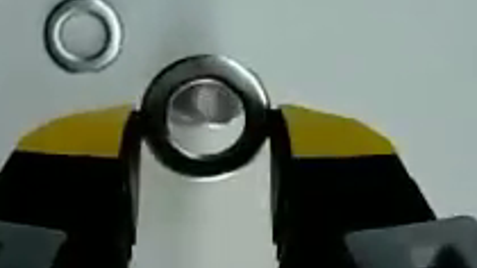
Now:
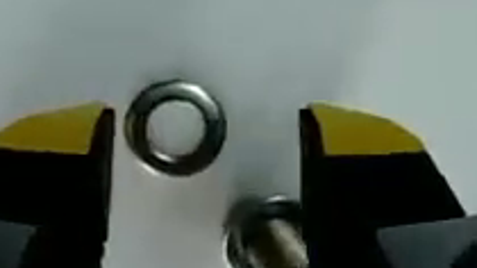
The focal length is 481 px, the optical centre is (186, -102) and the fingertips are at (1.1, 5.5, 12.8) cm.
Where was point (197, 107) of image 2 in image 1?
[97, 16]
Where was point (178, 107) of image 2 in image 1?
[78, 20]
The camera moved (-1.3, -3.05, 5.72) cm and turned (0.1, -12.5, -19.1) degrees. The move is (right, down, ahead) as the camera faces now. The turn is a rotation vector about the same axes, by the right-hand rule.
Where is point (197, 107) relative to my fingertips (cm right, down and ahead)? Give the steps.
Same point in image 1: (97, 16)
Lens distortion: too large to triangulate
Depth ≈ 16.6 cm
Right of the camera ≈ 0.4 cm
Down from the camera ≈ 7.7 cm
From the fingertips = (right, down, depth) - fingertips = (0.4, 7.7, 16.6) - (1.1, 5.5, 12.8) = (-0.7, 2.2, 3.8) cm
Between the fingers? no
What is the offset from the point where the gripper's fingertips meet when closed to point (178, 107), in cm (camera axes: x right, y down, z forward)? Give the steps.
Same point in image 1: (78, 20)
Lens distortion: too large to triangulate
Depth ≈ 16.6 cm
Right of the camera ≈ -0.3 cm
Down from the camera ≈ 7.8 cm
From the fingertips = (right, down, depth) - fingertips = (-0.3, 7.8, 16.6) - (1.1, 5.5, 12.8) = (-1.4, 2.3, 3.8) cm
Between the fingers? no
